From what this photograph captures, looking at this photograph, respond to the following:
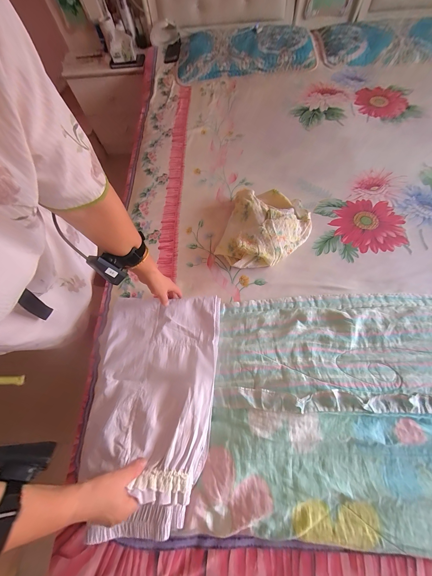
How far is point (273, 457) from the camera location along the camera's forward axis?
0.399 m

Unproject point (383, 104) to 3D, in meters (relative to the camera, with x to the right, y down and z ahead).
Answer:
(0.804, -0.884, 0.993)

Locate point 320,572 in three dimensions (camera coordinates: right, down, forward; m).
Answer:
(0.190, 0.517, 0.376)

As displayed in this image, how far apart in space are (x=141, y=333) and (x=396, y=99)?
155.9 centimetres

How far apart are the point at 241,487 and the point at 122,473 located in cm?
22.1

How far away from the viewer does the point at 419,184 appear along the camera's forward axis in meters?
0.752

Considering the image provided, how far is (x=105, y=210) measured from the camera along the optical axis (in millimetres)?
315

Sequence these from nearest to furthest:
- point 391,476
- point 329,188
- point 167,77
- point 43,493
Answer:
point 43,493
point 391,476
point 329,188
point 167,77

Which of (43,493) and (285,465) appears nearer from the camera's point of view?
(43,493)

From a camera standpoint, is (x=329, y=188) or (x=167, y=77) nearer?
(x=329, y=188)

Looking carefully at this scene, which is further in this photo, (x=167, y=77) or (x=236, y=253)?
(x=167, y=77)

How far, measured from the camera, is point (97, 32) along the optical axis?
3.638 ft

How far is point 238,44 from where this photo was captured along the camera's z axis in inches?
44.84

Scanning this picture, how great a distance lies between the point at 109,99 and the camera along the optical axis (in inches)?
48.11

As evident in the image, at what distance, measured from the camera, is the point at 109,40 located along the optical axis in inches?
42.71

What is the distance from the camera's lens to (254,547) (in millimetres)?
393

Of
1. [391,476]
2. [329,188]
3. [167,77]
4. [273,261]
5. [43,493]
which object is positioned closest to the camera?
[43,493]

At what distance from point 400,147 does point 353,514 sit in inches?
46.92

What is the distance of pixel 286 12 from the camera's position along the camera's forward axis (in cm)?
120.1

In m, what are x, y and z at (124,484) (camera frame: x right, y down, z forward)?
(-0.145, 0.313, 0.329)

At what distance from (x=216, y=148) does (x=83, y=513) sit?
1.099 metres

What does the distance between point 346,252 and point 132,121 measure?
4.563 ft

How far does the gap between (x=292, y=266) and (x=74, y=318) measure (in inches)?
26.02
